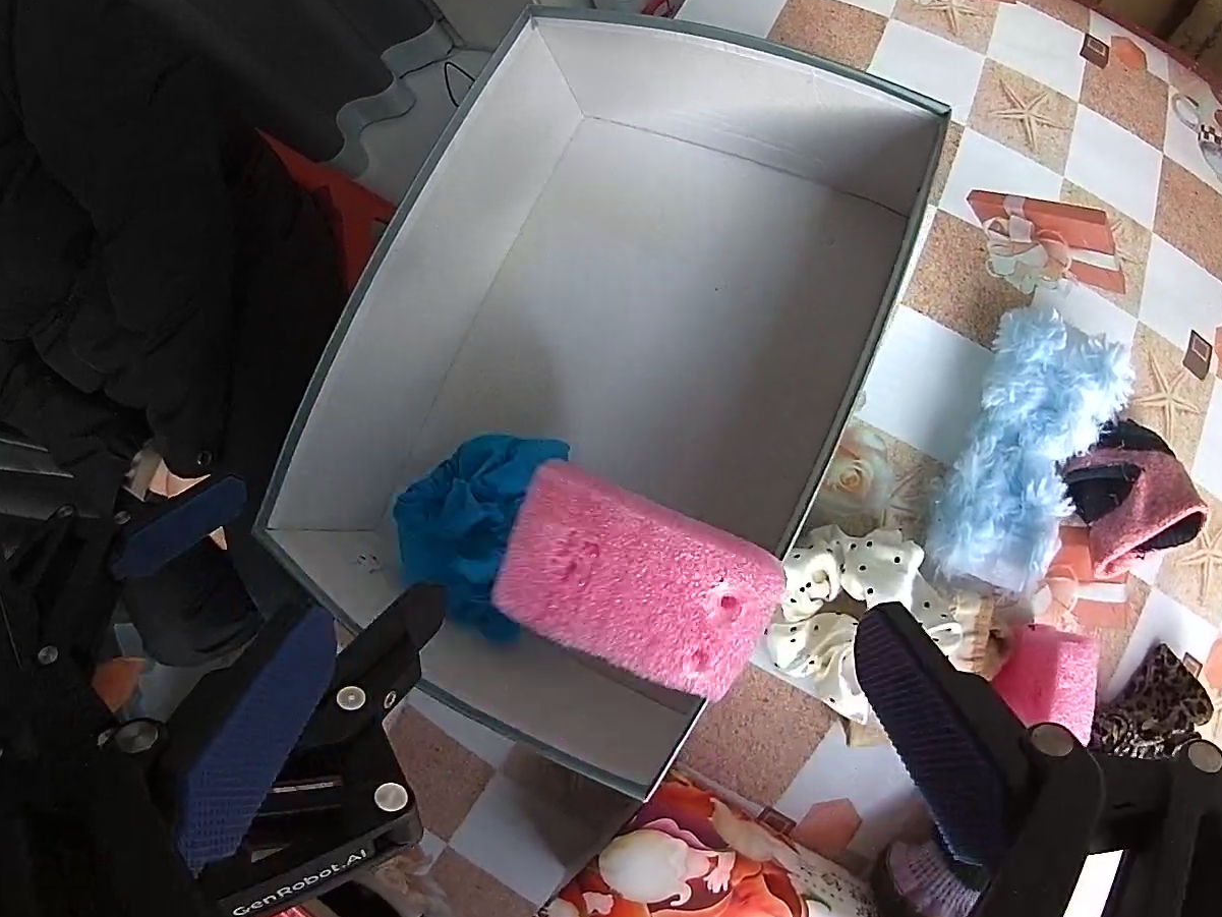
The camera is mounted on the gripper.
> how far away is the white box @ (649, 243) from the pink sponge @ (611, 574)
About 20.4 cm apart.
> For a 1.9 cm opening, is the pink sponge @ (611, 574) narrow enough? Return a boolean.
False
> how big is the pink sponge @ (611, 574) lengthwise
I'd guess 7.5 cm.
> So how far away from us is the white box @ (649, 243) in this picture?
The white box @ (649, 243) sits about 31.9 cm away.
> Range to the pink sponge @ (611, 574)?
Its depth is about 16.8 cm.
